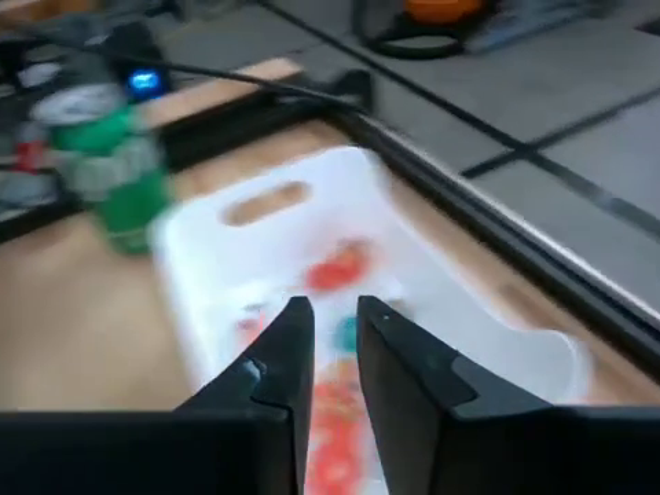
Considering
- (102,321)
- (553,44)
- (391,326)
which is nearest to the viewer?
(391,326)

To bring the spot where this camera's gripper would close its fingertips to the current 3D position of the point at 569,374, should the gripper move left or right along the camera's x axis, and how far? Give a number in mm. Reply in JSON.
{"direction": "right", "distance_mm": 82}

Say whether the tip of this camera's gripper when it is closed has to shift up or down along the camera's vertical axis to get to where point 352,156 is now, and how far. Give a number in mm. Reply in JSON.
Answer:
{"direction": "up", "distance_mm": 75}

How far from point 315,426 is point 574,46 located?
268.5cm

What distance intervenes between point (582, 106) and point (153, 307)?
2091mm

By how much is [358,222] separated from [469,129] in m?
1.754

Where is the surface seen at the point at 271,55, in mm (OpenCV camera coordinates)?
(-355, -1158, 2672)

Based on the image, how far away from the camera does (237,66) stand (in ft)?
8.626

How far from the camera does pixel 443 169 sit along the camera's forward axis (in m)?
0.365

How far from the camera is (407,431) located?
7.5cm

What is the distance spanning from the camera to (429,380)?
0.068 meters

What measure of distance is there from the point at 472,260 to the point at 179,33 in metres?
3.512

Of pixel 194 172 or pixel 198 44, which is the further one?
pixel 198 44

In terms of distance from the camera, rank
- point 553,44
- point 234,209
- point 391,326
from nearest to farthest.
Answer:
point 391,326
point 234,209
point 553,44

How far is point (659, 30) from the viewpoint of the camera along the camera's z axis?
232.8cm

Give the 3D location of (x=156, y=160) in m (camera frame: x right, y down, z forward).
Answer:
(-0.128, -0.064, 0.320)

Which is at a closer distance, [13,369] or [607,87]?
[13,369]

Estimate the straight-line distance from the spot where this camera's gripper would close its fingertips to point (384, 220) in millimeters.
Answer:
181

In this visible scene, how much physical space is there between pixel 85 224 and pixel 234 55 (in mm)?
2671

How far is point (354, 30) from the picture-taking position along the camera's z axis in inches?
109.51

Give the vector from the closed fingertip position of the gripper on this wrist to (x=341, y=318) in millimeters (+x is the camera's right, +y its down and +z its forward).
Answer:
(4, 27, 177)

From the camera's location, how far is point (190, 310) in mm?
208

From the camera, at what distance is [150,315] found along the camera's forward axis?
309 millimetres

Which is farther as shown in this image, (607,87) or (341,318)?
(607,87)

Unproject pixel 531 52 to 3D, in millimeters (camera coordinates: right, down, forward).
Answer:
(1024, -993, 2332)

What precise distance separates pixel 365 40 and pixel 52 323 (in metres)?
2.696

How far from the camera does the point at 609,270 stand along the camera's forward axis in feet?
4.309
